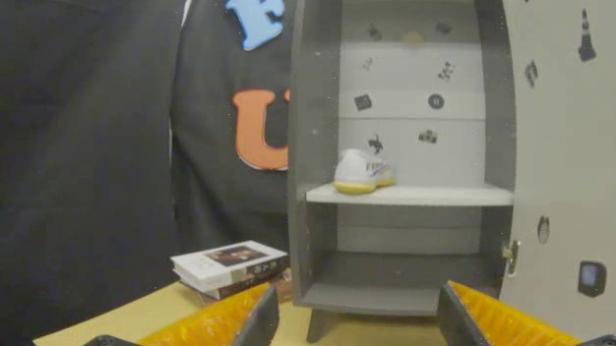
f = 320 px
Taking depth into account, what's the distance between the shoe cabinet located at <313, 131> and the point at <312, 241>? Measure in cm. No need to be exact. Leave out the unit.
23

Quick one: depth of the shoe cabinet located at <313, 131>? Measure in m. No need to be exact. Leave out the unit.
0.56

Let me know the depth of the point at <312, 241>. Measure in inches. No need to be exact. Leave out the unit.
22

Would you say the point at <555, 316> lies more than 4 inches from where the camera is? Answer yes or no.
Yes.

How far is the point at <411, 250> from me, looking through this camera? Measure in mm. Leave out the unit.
717

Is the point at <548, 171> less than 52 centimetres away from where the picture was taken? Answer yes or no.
Yes.

